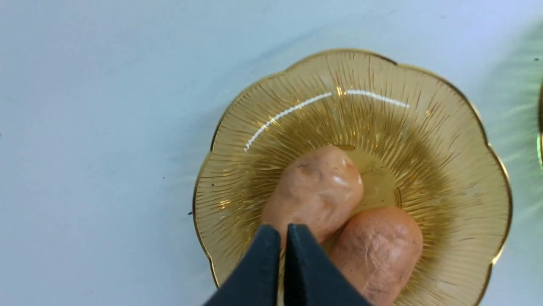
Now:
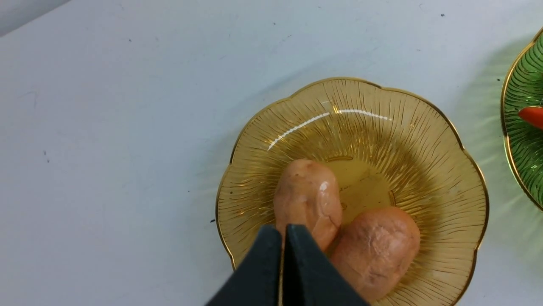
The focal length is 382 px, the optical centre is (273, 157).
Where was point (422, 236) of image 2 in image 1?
[427, 241]
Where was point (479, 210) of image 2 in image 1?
[499, 218]
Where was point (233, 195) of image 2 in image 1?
[214, 186]
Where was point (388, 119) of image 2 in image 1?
[401, 103]
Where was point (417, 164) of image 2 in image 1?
[430, 158]
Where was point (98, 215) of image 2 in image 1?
[60, 197]
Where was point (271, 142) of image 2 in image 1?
[261, 125]
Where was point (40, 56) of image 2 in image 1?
out of view
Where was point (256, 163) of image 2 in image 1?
[242, 149]
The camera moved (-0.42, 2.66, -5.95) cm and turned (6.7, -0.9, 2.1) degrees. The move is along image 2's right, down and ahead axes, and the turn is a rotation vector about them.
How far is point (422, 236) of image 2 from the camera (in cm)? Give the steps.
Same point in image 1: (427, 241)
Lens distortion: small
Without the rotation = (427, 241) rotated by (-6.7, 0.9, -2.1) degrees = (443, 284)
Disparity in y = 284 - 236 = 48 px
Pixels from centre = 284 - 157 = 127 px
Depth = (focal length * move down - pixels from centre * move ahead) / disparity = (382 * 2.66 - 127 * (-5.95)) / 48 = (1016.12 - (-755.65)) / 48 = 1771.77 / 48 = 36.9 cm
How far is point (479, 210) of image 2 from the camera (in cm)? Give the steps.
Same point in image 1: (499, 218)
Lens distortion: small
Without the rotation = (499, 218) rotated by (-6.7, 0.9, -2.1) degrees = (516, 257)
Disparity in y = 257 - 210 = 47 px
Pixels from centre = 257 - 157 = 100 px
Depth = (focal length * move down - pixels from centre * move ahead) / disparity = (382 * 2.66 - 100 * (-5.95)) / 47 = (1016.12 - (-595)) / 47 = 1611.12 / 47 = 34.3 cm
